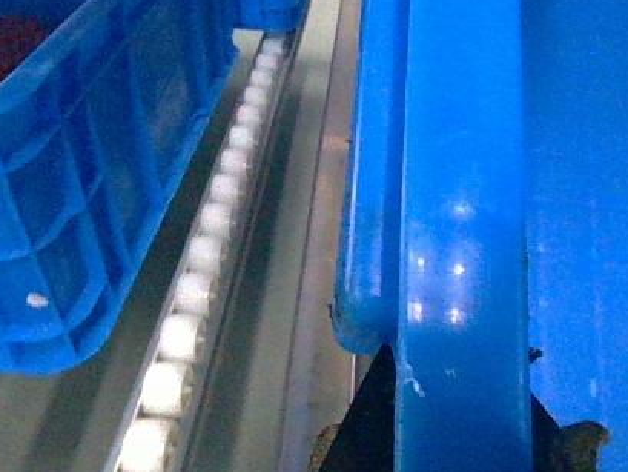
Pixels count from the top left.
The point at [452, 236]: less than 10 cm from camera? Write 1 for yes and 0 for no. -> 1
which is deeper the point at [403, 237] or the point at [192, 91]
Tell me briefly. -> Looks like the point at [192, 91].
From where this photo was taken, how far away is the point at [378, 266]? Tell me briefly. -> 8 cm or so.
